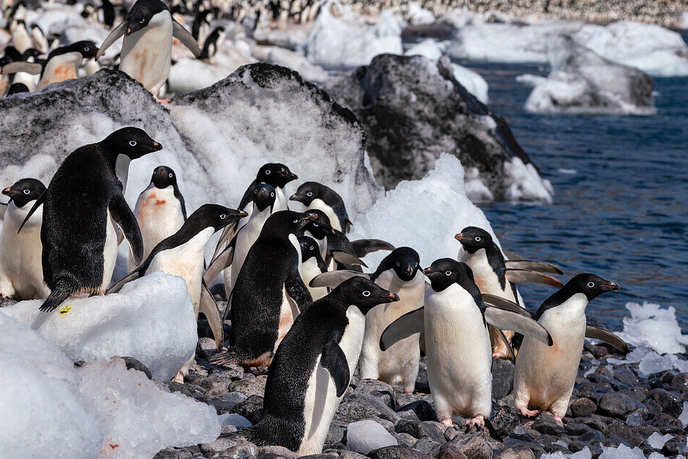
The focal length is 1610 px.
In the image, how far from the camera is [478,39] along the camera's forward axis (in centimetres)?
7159

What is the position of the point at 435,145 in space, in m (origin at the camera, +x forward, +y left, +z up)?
(21.55, -1.23, 1.12)

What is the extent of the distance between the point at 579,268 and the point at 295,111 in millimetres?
4687

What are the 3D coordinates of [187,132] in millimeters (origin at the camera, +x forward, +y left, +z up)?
(13646, 1327, 822)

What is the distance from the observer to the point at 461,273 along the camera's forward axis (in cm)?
893

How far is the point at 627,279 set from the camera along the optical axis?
57.3ft

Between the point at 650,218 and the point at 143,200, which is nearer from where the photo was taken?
the point at 143,200

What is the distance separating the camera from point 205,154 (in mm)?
13584

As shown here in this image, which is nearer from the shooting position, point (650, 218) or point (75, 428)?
point (75, 428)

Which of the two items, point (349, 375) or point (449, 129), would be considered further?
point (449, 129)

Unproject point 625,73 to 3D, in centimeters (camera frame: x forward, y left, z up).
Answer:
(4146, -726, 402)

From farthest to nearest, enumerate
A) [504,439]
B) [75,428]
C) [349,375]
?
[504,439] → [349,375] → [75,428]

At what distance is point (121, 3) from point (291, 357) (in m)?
63.1

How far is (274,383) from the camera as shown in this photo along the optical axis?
686 centimetres

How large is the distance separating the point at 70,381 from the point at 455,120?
1680 cm

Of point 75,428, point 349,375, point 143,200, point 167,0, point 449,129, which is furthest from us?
point 167,0

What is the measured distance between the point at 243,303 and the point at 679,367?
5061mm

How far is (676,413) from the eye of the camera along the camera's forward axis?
1079cm

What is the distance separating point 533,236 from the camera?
19975mm

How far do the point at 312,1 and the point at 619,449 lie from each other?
72.2 meters

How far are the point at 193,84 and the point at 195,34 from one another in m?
5.02

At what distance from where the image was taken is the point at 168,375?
8.11 m

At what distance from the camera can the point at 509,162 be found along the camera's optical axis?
22.7 meters
